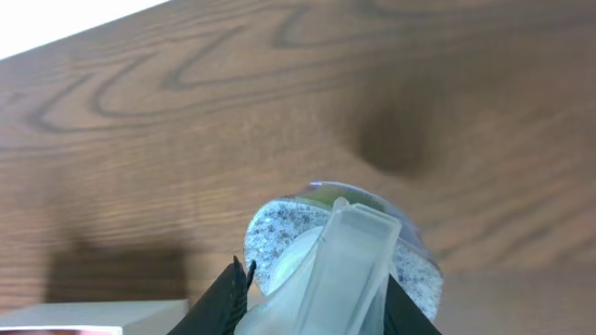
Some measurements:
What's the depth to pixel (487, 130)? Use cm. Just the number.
30.1

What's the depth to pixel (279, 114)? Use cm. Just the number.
35.8

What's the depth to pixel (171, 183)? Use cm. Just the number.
38.1

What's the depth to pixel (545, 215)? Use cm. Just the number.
27.9

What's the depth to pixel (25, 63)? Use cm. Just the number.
46.6

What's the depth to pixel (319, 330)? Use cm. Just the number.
7.6

